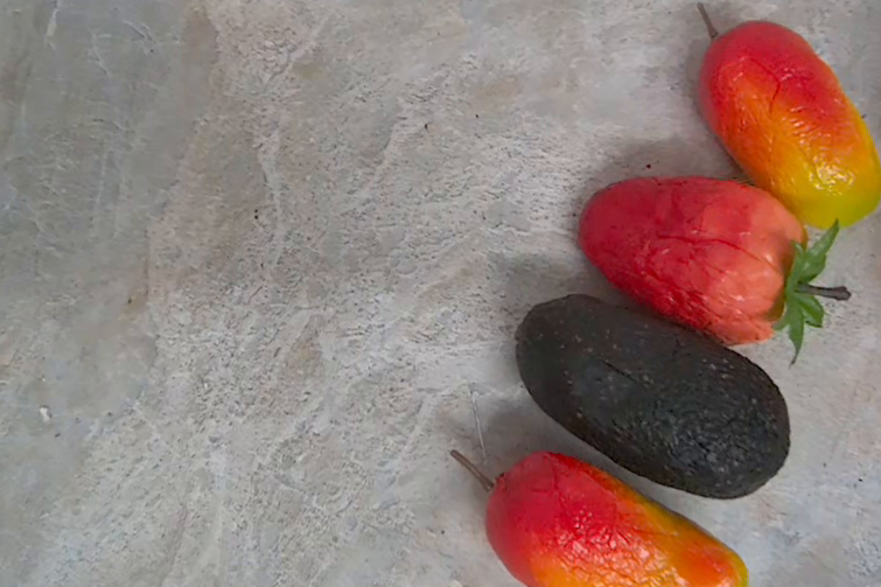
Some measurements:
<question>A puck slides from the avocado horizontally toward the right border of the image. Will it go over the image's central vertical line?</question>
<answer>No</answer>
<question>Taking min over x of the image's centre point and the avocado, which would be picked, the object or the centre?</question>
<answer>The centre</answer>
